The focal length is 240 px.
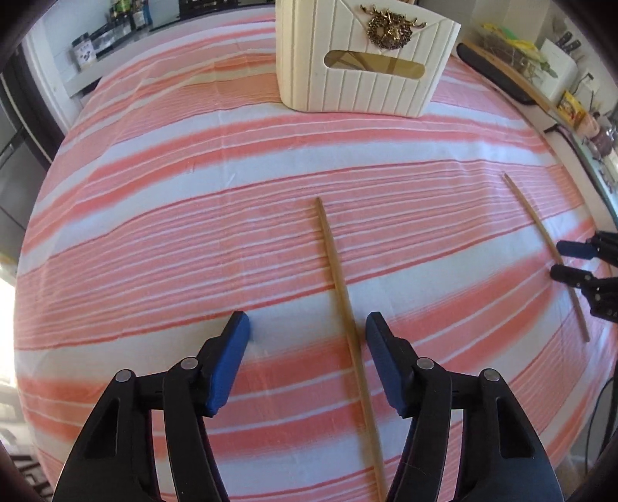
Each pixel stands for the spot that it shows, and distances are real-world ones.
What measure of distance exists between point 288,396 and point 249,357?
1.11 inches

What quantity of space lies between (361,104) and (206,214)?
16.8cm

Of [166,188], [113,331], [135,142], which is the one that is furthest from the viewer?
[135,142]

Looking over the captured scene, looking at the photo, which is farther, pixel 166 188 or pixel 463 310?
pixel 166 188

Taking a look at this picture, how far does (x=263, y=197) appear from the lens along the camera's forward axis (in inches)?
5.89

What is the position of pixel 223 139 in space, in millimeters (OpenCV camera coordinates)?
(-69, -92, 172)

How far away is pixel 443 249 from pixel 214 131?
201mm

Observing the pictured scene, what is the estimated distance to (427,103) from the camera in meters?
0.191

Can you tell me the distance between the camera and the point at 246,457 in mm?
86

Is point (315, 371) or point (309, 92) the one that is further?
point (309, 92)

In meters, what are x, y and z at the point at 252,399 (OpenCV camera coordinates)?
(-0.028, 0.074, 0.101)

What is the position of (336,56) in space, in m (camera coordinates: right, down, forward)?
(0.022, -0.156, 0.144)

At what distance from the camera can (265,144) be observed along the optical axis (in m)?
0.171

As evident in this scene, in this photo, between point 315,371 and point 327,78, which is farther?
point 327,78

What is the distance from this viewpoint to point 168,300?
0.388 ft

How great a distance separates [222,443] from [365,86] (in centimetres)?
27.6

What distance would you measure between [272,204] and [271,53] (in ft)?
0.935

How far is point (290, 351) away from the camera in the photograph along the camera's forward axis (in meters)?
0.113

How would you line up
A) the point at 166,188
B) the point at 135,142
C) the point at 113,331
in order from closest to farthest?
the point at 113,331 < the point at 166,188 < the point at 135,142

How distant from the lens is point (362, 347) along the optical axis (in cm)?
11.6

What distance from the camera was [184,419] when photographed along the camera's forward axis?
0.156 feet

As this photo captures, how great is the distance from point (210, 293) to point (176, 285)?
0.023 metres

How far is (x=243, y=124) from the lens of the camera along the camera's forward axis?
18.1 centimetres
